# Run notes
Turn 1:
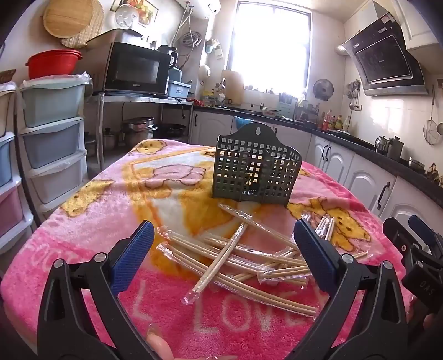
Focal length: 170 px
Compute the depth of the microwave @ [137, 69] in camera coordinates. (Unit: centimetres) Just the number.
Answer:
68.7
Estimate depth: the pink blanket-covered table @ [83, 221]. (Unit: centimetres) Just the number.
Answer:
21.0
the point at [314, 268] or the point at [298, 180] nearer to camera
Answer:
point at [314, 268]
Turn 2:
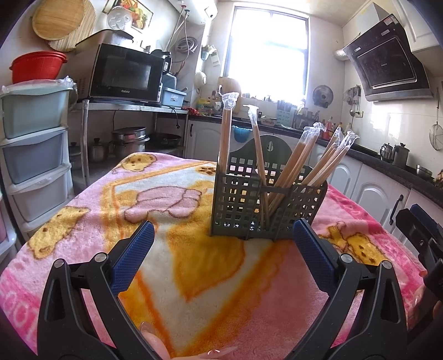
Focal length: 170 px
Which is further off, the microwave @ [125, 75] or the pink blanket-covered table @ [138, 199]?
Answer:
microwave
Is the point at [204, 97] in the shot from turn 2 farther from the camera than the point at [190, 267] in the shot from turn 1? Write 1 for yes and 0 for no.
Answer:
1
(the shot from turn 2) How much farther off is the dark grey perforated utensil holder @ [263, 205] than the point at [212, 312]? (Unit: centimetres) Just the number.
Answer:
11.2
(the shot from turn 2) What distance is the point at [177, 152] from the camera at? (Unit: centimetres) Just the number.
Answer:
167.5
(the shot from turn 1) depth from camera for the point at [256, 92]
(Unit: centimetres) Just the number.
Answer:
201.7
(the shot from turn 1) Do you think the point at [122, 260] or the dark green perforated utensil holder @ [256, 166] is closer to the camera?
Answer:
point at [122, 260]
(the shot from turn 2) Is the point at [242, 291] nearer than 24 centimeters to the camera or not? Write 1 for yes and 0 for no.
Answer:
1
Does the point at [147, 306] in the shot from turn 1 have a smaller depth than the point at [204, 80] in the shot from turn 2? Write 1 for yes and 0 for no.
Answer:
1
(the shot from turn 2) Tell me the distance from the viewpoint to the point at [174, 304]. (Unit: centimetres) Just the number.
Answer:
13.8
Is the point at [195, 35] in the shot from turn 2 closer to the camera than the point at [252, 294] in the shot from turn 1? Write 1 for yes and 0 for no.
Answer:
0
